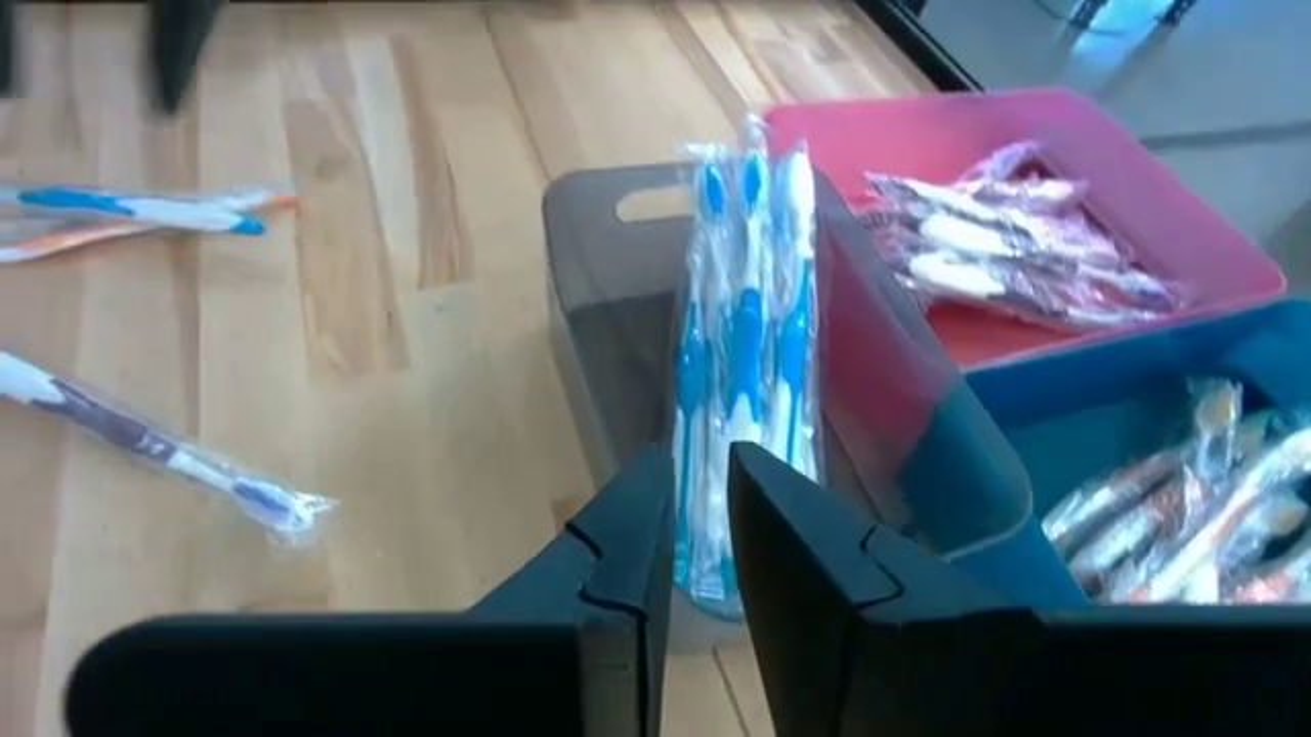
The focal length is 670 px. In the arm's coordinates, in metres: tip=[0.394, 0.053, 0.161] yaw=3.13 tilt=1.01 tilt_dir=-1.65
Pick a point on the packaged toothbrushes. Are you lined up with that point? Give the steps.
Packaged toothbrushes: at (699, 543)
Going straight down, the gripper lands at: (631, 693)
Error right in the picture ≈ 0.020 m
Error up in the picture ≈ 0.042 m
Picture right, in the arm's axes = (cos(yaw), sin(yaw)) = (cos(3.13), sin(3.13)) = (-1.000, 0.012)
Picture up, in the arm's axes = (-sin(yaw), cos(yaw)) = (-0.012, -1.000)
Move = error right · picture right + error up · picture up = 0.020 · (-1.000, 0.012) + 0.042 · (-0.012, -1.000) = (-0.021, -0.042) m
Target = tip + move = (0.394, 0.053) + (-0.021, -0.042) = (0.373, 0.011) m
Distance to move = √((-0.021)² + (-0.042)²) = 0.047 m
Lined up (within 0.02 m)? 0.047 ≥ 0.02, so no
